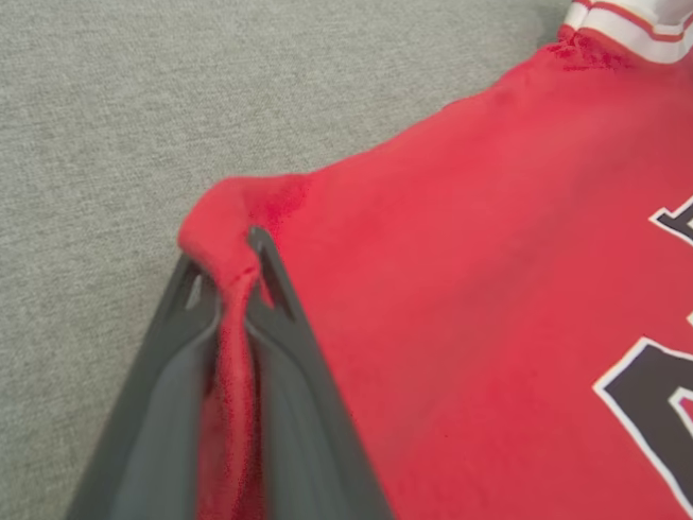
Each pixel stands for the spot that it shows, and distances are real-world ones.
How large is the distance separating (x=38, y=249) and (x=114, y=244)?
0.79 inches

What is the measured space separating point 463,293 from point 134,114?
0.388ft

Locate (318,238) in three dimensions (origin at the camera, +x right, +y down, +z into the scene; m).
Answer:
(-0.008, -0.007, 0.159)

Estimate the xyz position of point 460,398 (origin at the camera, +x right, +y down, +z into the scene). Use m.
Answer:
(0.029, 0.037, 0.154)

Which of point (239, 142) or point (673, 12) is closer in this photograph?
point (239, 142)

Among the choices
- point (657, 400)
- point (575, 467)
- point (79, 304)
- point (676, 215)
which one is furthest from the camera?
point (676, 215)

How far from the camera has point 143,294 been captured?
130 millimetres

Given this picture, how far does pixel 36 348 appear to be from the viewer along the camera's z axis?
0.367 feet

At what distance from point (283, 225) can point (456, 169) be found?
0.246ft

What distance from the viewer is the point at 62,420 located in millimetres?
108

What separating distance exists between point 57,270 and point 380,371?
9.0cm

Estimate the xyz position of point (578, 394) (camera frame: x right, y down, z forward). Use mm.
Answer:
(65, 38, 172)

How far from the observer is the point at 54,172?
13.5 centimetres

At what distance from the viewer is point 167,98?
0.541 ft

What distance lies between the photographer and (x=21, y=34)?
0.509 ft

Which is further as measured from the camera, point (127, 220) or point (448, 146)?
point (448, 146)

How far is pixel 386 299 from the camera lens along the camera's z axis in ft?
0.518

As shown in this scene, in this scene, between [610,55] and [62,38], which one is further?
[610,55]

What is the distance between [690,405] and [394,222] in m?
0.105

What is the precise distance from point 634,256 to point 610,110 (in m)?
0.077

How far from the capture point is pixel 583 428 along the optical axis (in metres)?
0.166

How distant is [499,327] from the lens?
0.171 meters

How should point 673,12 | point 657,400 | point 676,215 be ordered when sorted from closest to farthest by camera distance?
1. point 657,400
2. point 676,215
3. point 673,12
